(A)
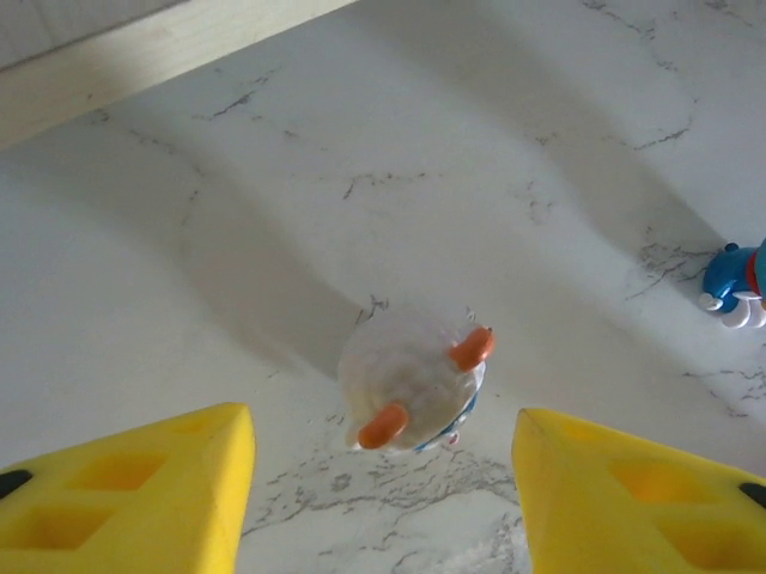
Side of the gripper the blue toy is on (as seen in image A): right
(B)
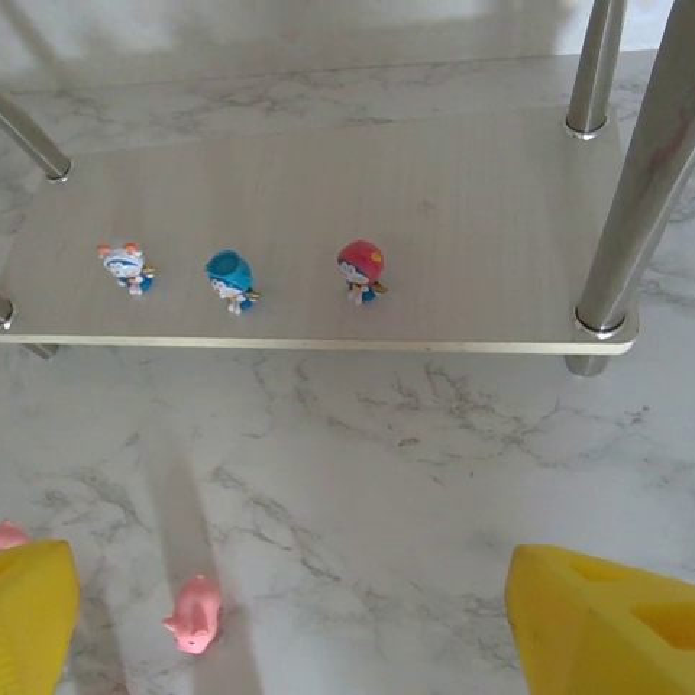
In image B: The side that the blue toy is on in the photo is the left.
